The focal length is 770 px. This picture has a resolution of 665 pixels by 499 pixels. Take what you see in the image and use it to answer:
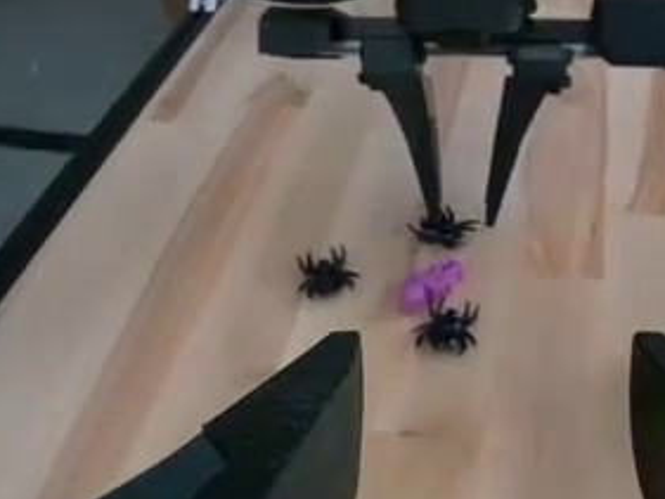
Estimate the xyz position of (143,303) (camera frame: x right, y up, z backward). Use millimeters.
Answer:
(-84, -25, -365)

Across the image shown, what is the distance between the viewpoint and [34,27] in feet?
7.622

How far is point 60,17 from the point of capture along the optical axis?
2346 mm

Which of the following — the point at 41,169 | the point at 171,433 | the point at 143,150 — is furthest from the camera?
the point at 41,169

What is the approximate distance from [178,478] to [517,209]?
331mm

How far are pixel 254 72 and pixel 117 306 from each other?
0.641ft

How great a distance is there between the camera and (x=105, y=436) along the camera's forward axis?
0.318 metres

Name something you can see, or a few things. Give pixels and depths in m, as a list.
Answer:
- table (573, 393): 0.300 m

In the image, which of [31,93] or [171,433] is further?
[31,93]

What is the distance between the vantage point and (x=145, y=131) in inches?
18.25

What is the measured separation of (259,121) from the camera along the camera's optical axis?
1.500 ft

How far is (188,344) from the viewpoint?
346 mm

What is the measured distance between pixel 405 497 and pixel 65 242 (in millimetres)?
221

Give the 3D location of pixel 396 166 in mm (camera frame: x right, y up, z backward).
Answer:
(35, 44, -412)

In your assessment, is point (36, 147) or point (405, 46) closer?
point (405, 46)

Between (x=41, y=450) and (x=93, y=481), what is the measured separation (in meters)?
0.028

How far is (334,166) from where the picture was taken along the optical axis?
0.419 metres

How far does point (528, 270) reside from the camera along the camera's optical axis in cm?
34.9
